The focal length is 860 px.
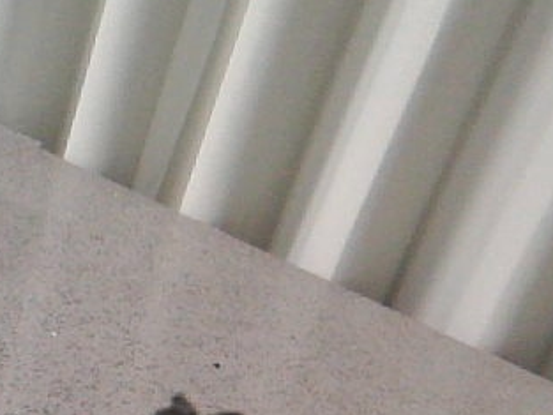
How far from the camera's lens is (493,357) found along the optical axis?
0.692 meters

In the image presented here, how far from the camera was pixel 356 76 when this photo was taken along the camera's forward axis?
0.706 metres

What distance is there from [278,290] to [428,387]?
0.134 metres

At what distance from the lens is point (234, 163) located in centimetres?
73.0

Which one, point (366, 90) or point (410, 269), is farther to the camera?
point (410, 269)

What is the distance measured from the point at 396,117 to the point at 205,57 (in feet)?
0.583

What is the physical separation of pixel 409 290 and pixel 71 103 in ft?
1.144

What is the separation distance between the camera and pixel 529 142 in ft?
2.221

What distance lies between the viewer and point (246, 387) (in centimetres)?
52.1

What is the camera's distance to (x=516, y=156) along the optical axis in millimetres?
685

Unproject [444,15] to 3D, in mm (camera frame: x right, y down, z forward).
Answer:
(121, -139, 646)

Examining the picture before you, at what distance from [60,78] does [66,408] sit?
41.9 centimetres

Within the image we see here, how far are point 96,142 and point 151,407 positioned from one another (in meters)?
0.351

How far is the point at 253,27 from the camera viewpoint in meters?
0.693

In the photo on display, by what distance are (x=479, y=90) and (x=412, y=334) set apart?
0.197m

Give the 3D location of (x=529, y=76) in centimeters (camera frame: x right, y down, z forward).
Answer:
(19.0, -9.8, 67.7)

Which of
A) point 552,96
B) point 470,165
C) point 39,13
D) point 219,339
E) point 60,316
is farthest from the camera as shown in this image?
point 39,13

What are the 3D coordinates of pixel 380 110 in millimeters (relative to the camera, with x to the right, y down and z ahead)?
(80, -75, 683)

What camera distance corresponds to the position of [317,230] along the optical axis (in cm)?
73.3

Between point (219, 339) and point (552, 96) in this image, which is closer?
point (219, 339)

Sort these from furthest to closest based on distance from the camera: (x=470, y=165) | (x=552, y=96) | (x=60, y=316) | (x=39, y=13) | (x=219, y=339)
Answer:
(x=39, y=13)
(x=470, y=165)
(x=552, y=96)
(x=219, y=339)
(x=60, y=316)

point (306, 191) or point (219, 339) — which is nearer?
point (219, 339)

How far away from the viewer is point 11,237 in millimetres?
595
